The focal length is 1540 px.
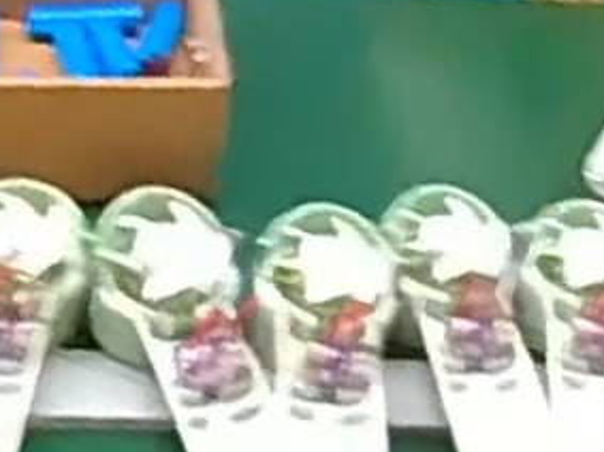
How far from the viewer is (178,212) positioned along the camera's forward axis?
685 millimetres

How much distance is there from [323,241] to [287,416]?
89mm

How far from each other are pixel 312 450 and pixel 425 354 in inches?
3.14

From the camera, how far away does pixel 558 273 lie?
70.6cm

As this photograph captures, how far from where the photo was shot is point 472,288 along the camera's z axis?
27.36 inches

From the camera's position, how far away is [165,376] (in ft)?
2.104

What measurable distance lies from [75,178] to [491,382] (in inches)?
9.10

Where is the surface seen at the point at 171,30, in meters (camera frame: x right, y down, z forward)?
(-0.077, -0.115, 0.905)

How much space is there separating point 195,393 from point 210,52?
0.252 m

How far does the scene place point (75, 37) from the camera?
903 mm

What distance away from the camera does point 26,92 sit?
29.14 inches

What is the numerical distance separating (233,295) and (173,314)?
0.093ft

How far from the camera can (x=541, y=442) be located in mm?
624

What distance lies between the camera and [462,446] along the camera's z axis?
2.031 ft

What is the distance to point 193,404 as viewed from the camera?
63.7 cm

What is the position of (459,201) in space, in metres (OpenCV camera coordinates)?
(0.075, -0.012, 0.730)

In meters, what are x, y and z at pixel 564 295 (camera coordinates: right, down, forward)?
(0.119, 0.031, 0.698)

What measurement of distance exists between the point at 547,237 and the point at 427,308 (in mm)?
71
